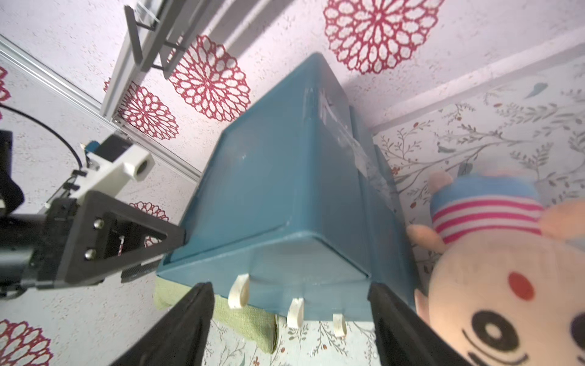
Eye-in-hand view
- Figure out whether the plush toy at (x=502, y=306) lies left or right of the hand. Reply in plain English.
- Relative to the gripper, the plush toy at (x=502, y=306) is on the right.
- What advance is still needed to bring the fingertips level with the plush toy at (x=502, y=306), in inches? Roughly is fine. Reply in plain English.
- Counting only the direction the gripper points, the plush toy at (x=502, y=306) is ahead of the jaw tips by 1 in.
